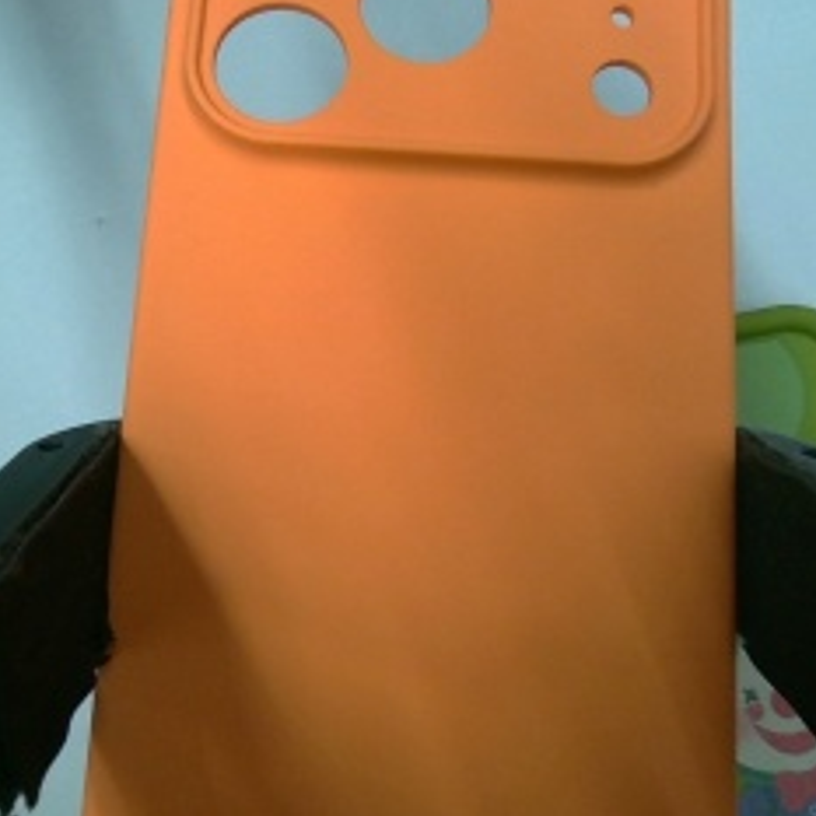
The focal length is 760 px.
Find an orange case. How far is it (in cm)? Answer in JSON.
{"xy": [422, 600], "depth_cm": 8.0}
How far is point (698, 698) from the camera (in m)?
0.08
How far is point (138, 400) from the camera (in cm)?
8.4
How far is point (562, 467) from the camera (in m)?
0.08
